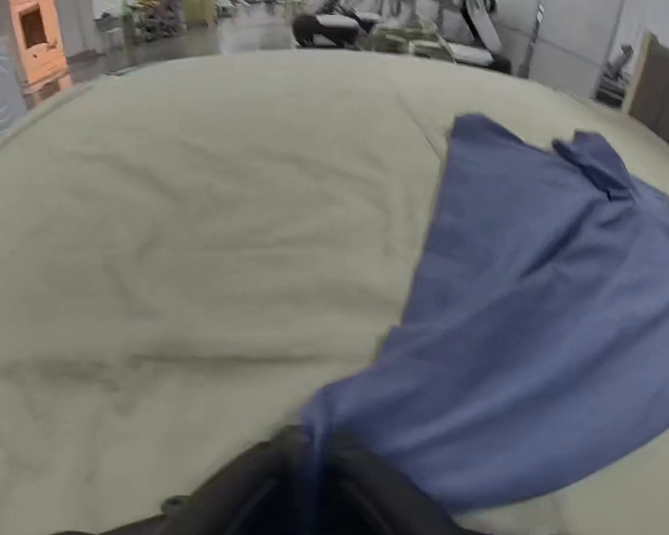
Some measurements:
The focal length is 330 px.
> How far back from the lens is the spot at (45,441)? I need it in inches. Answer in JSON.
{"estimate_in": 4.3}
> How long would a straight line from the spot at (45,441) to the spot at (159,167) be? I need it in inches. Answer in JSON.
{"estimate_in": 10.2}
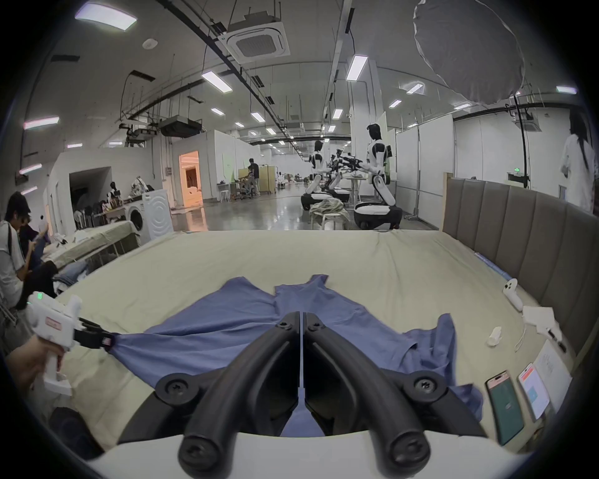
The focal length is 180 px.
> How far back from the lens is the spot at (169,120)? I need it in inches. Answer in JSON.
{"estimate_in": 148.9}
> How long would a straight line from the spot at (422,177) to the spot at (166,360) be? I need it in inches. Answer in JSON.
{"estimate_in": 139.9}
